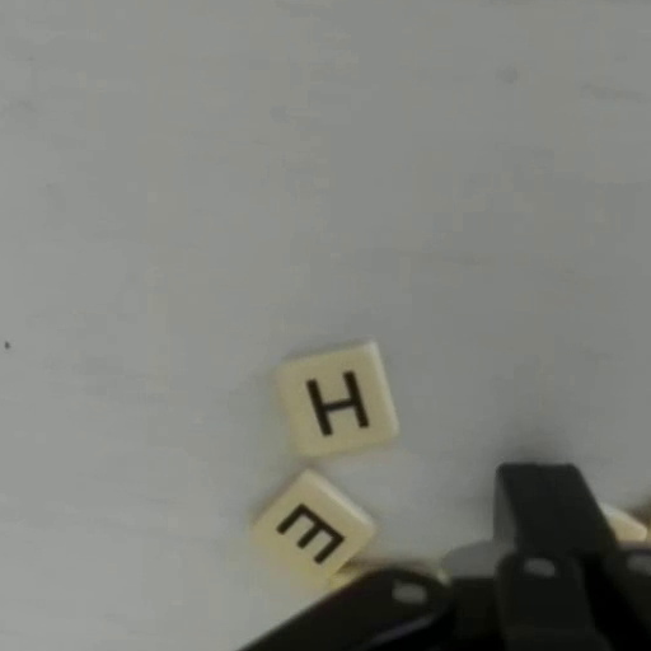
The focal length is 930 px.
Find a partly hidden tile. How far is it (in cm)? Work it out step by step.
Location: (312, 528)
Endpoints: (278, 496), (344, 562)
Size in the image = sqrt((344 - 278)^2 + (562 - 496)^2) = 93 px
Physical size: about 1.8 cm
Depth = focal length * physical size / size in the image = 930 * 1.8 / 93 = 18.0 cm
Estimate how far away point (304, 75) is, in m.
0.150
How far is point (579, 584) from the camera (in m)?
0.124
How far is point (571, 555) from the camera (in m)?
0.134
